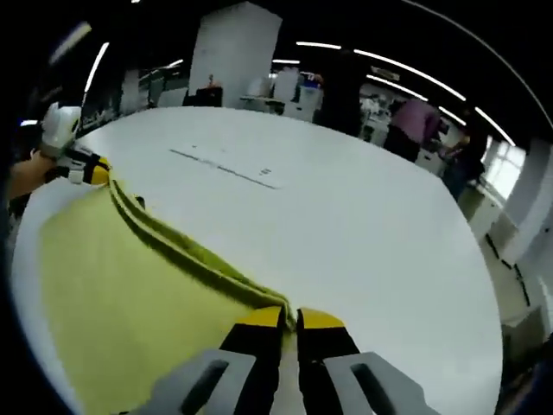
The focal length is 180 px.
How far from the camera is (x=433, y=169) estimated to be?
4.901 feet

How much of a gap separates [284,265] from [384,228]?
147 mm

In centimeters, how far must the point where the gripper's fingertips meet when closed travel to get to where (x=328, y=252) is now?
6.4

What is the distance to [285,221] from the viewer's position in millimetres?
204

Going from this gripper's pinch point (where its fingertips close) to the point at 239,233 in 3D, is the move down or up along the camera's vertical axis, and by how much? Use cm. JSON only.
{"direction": "up", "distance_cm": 4.3}

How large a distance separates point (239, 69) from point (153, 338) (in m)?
3.221

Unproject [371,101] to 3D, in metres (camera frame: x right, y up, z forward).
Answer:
(2.349, 3.252, 3.776)

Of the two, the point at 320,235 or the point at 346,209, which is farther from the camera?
the point at 346,209

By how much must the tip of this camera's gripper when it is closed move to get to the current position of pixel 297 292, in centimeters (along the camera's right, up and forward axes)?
(-0.1, -0.3, 1.4)

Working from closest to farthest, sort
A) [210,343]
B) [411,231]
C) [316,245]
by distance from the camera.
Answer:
[210,343] → [316,245] → [411,231]

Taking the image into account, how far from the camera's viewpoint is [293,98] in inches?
75.03

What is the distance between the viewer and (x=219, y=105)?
2.143 m

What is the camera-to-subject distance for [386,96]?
3685 mm

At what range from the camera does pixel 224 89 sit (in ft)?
6.800

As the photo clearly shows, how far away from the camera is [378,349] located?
10.4 centimetres

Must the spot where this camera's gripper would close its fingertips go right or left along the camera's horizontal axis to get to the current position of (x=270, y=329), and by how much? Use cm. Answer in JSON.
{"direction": "left", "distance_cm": 1.9}

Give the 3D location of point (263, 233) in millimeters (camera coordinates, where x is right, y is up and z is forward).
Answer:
(-23, -13, 186)

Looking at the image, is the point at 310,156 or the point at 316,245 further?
the point at 310,156

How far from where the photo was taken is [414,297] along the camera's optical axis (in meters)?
0.140

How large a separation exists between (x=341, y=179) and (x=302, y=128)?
356 millimetres

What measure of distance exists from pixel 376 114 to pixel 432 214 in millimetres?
5140

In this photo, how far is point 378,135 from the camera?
170.6 cm

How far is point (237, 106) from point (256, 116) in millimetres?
2284

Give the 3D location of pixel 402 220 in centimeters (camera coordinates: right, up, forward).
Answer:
(17.6, 0.1, 23.6)

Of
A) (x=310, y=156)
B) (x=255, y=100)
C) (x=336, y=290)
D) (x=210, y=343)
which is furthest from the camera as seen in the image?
(x=255, y=100)

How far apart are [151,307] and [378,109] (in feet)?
18.557

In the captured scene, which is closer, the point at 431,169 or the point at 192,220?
the point at 192,220
